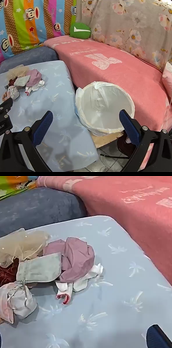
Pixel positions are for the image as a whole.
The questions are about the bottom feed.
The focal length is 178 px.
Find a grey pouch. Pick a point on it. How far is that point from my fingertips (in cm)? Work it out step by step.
Where the fingertips would meet: at (73, 322), depth: about 13.1 cm
Grey pouch: at (38, 269), depth: about 36.0 cm
Ahead = object depth - fingertip depth = 36.0 - 13.1 = 22.9 cm
Right of the fingertips: about -7.2 cm
Down from the fingertips: about -4.8 cm
Straight-line distance = sqrt(ahead^2 + right^2 + down^2) = sqrt(22.9^2 + (-7.2)^2 + (-4.8)^2) = 24.5 cm
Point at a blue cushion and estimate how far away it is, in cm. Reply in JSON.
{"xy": [18, 214], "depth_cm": 74.7}
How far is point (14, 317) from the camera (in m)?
0.336
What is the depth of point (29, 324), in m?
0.322
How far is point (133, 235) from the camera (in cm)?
60.2
